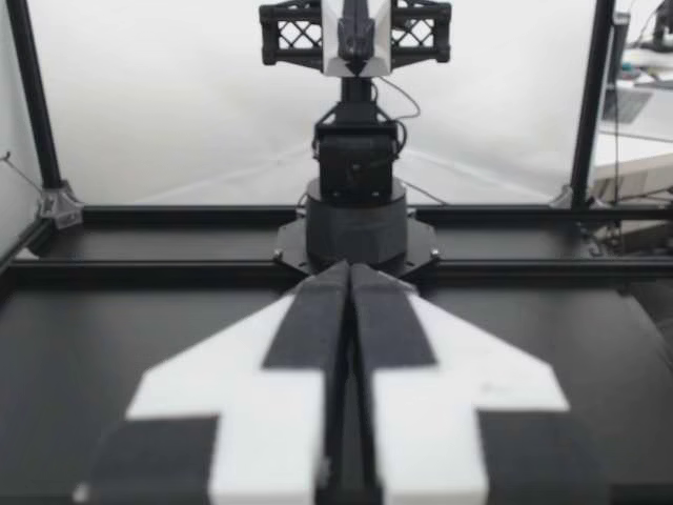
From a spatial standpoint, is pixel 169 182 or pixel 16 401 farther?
pixel 169 182

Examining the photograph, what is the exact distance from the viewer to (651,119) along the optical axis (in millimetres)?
1252

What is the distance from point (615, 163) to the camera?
1.031 m

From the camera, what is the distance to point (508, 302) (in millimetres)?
725

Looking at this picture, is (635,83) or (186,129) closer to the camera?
(186,129)

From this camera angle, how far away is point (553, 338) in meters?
0.666

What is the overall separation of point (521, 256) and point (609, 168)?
0.317 metres

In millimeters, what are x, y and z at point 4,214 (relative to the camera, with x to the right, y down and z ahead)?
(-431, -43, 818)

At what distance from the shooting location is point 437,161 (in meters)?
0.989

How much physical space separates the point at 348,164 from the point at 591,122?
0.355 metres

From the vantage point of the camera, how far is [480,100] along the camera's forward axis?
0.928 metres

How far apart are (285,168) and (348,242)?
0.324 meters

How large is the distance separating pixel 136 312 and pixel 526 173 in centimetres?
56.0

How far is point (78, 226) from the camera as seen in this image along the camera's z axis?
0.904 metres

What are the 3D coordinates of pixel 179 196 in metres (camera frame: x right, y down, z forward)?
(-0.267, -0.080, 1.007)

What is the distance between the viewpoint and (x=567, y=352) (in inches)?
25.32

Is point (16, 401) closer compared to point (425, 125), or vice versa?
point (16, 401)

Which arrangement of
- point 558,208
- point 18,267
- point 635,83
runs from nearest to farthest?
point 18,267
point 558,208
point 635,83

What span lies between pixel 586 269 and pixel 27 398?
59.2 centimetres

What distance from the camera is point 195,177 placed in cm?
100.0

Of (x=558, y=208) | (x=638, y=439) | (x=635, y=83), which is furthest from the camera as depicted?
(x=635, y=83)

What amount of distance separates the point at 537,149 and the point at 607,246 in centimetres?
16.3

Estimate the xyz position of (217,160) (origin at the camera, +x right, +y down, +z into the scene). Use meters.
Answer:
(-0.208, -0.132, 0.997)
